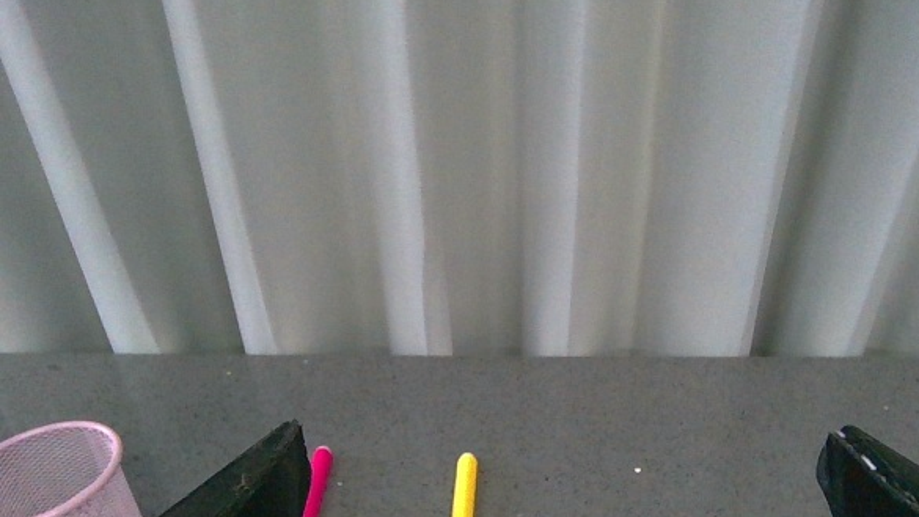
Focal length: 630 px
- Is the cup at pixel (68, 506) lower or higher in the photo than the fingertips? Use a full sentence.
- The cup at pixel (68, 506) is lower in the photo.
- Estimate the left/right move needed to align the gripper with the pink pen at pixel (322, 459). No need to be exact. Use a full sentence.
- The side-to-side move that centers the gripper on the pink pen at pixel (322, 459) is 15 centimetres to the left.
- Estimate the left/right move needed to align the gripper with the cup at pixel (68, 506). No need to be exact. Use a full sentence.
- The side-to-side move that centers the gripper on the cup at pixel (68, 506) is 24 centimetres to the left.
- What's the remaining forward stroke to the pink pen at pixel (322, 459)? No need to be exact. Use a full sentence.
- The forward distance from the fingertips along the approach axis to the pink pen at pixel (322, 459) is 30 centimetres.
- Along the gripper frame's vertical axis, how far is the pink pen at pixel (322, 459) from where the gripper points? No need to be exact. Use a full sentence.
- In gripper coordinates, the vertical correction needed to align with the pink pen at pixel (322, 459) is 29 centimetres down.
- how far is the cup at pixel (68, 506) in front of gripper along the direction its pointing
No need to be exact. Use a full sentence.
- Moving straight along its axis, the tool tip reaches the level of the cup at pixel (68, 506) after 16 centimetres.
